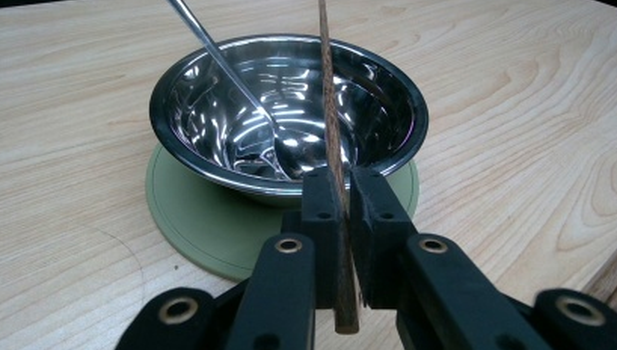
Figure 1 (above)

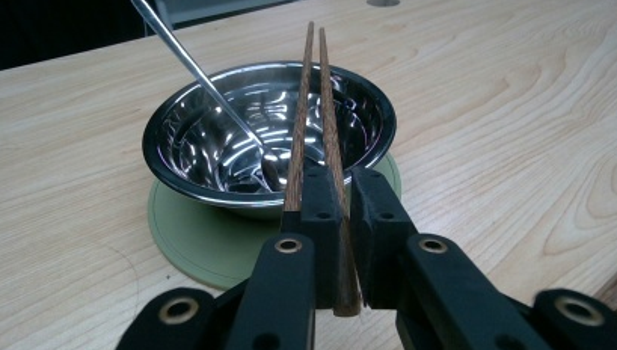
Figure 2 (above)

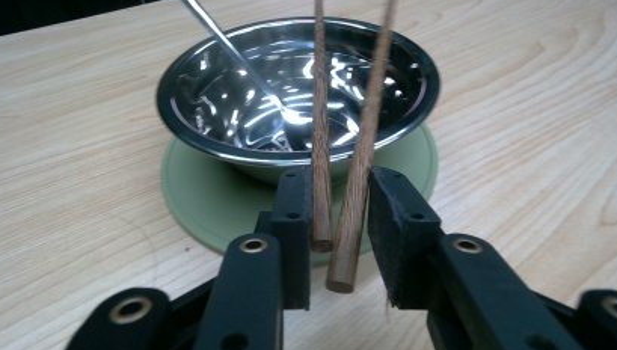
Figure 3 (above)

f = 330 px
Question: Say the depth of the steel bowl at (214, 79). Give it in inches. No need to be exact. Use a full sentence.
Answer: Judging by eye, the steel bowl at (214, 79) is 7 inches from the camera.

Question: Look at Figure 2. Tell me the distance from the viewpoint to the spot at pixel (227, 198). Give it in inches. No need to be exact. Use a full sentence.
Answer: Relative to the camera, the spot at pixel (227, 198) sits at a depth of 6 inches.

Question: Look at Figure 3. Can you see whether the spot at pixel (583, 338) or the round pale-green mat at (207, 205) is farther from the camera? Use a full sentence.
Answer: Given the spot at pixel (583, 338) and the round pale-green mat at (207, 205), the farther one from the lens is the round pale-green mat at (207, 205).

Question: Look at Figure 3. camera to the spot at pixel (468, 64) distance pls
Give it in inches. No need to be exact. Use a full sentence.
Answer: Judging by eye, the spot at pixel (468, 64) is 11 inches from the camera.

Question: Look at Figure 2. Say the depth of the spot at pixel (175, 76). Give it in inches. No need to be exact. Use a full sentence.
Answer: The scene depth at the spot at pixel (175, 76) is 13 inches.

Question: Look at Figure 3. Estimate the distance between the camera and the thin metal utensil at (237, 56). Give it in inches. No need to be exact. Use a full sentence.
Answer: Along the camera's viewing axis, the thin metal utensil at (237, 56) is 8 inches out.

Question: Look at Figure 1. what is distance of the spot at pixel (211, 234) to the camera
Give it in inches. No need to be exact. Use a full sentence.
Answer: The spot at pixel (211, 234) appears at a camera distance of 6 inches.

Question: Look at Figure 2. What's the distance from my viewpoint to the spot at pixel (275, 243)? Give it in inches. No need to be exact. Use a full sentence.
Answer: The depth of the spot at pixel (275, 243) is 3 inches.

